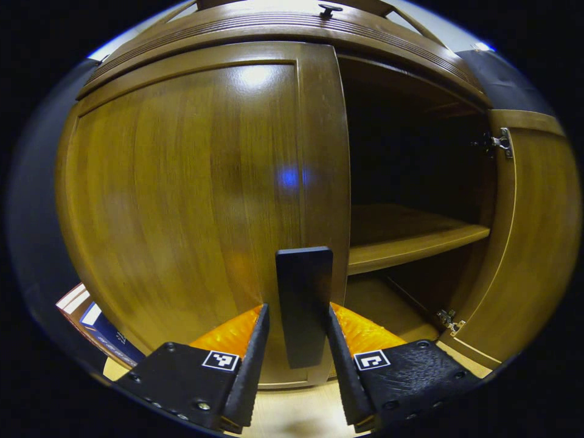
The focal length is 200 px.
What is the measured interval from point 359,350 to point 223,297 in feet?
0.36

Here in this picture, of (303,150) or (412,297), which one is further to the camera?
(412,297)

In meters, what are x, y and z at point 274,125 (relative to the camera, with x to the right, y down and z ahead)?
(-0.012, -0.068, 0.112)

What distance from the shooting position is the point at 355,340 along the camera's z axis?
0.08 meters

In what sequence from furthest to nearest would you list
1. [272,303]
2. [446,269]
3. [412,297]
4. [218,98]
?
[412,297] > [446,269] > [272,303] > [218,98]

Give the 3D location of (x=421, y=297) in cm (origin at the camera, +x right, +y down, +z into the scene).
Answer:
(29.9, 20.7, 34.6)

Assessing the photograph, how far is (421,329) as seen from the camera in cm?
29.0

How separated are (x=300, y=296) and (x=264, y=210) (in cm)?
6.7

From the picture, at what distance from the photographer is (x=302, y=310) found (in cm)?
11.9

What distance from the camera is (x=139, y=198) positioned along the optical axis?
0.11m

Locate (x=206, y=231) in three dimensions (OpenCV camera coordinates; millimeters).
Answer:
(-59, 10, 126)

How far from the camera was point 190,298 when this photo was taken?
0.14 metres

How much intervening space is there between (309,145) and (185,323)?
20.8 centimetres

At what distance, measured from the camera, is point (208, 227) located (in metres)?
0.12

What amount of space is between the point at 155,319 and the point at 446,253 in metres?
0.46

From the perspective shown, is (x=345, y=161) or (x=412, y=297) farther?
(x=412, y=297)

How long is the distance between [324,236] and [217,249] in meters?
0.08

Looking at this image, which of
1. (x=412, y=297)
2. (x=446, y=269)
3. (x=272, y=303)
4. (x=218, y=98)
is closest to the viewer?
(x=218, y=98)

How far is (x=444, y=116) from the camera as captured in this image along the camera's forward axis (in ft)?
0.66

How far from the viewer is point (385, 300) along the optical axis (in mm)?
427

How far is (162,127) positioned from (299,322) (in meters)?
0.19

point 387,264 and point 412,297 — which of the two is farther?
point 412,297

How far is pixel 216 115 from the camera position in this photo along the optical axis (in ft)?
0.35
